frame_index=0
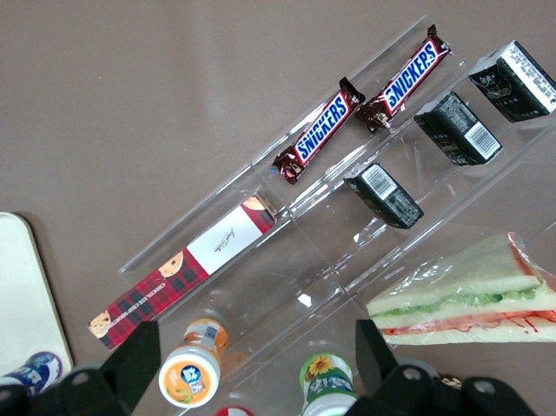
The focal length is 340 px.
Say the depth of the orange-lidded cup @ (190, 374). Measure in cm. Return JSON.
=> {"result_cm": 30.6}
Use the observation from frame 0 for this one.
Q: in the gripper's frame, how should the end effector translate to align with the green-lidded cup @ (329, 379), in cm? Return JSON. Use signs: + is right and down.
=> {"right_cm": 4.9, "down_cm": 11.0}
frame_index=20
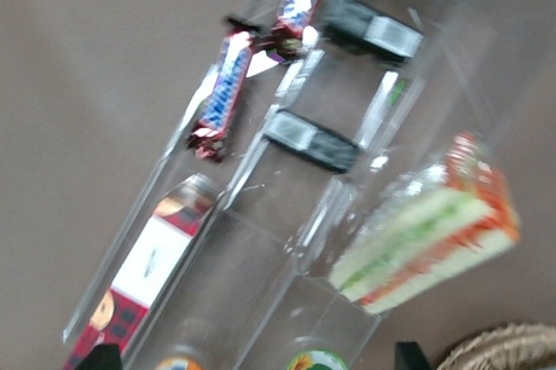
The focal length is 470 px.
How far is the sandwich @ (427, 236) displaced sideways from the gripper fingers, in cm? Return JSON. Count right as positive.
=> {"right_cm": 8.9}
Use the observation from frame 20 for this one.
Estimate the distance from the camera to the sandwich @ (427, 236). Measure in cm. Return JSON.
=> {"result_cm": 27.5}
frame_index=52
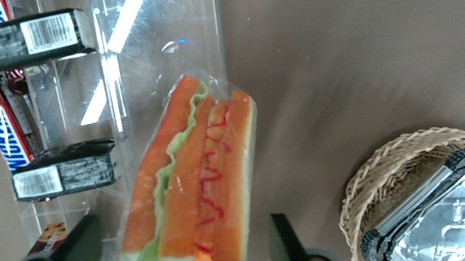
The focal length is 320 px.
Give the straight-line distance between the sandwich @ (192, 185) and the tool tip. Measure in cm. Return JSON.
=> {"result_cm": 3.5}
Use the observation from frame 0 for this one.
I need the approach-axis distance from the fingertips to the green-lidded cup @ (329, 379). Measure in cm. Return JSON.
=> {"result_cm": 11.8}
